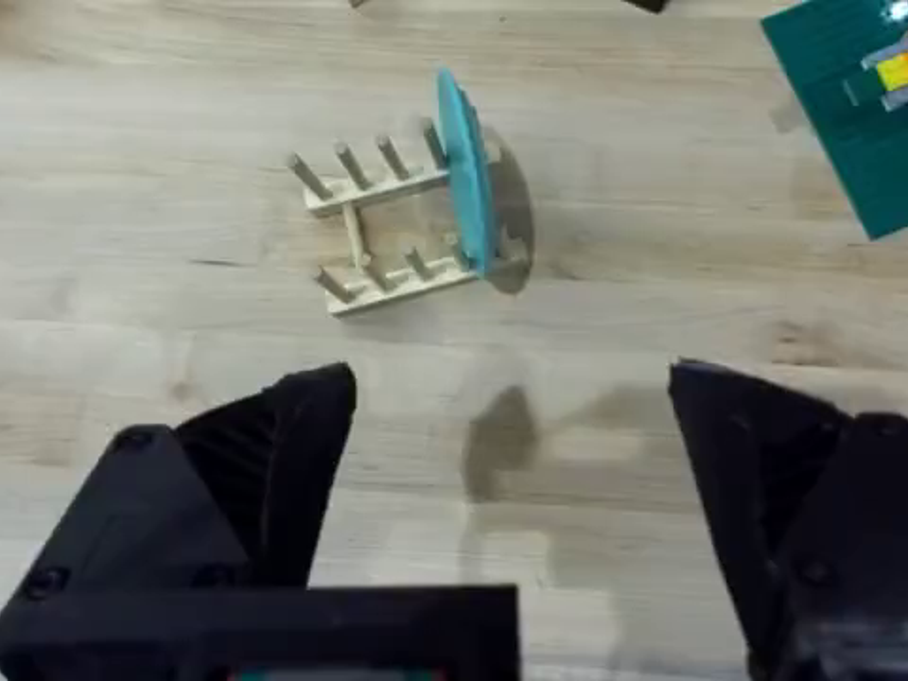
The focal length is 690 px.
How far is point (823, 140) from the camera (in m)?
0.43
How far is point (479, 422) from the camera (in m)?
0.42
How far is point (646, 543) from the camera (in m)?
0.40
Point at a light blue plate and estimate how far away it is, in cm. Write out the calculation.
Position in the image: (458, 116)
Edges: (455, 80), (482, 273)
Size in the image = sqrt((482 - 455)^2 + (273 - 80)^2) = 195 px
Real size: about 9.5 cm
Distance from the camera = focal length * real size / size in the image = 690 * 9.5 / 195 = 33.6 cm
